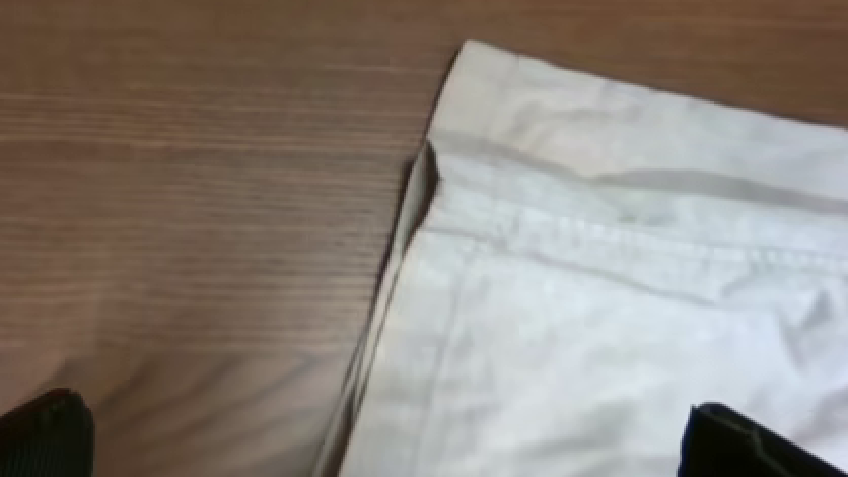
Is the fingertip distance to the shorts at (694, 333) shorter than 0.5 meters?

Yes

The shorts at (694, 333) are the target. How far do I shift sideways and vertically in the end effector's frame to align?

0.141 meters right and 0.120 meters down

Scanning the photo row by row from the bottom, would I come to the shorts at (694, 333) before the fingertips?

No

